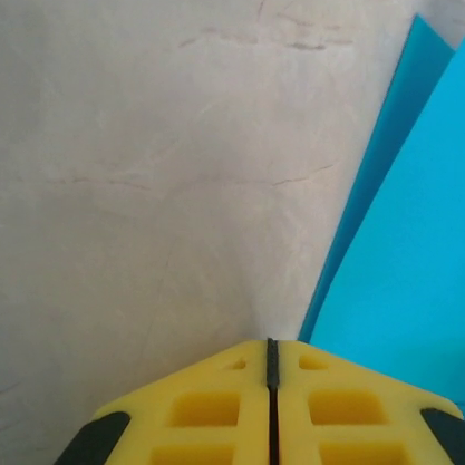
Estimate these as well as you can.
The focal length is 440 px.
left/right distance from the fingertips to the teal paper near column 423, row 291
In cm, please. 4.4 cm right
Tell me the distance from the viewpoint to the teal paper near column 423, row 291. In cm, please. around 12.5 cm
